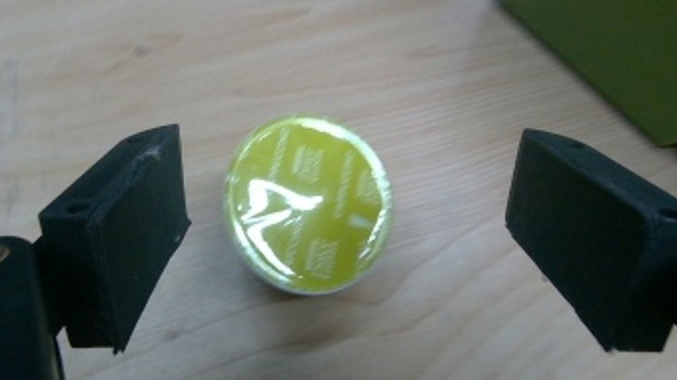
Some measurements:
(1) Where along the depth axis is the green lid, counting from the camera? Report lengths in cm.
Solution: 12.9 cm
(2) check: width of the green lid < 2.4 cm? Reply YES or NO.
Solution: NO
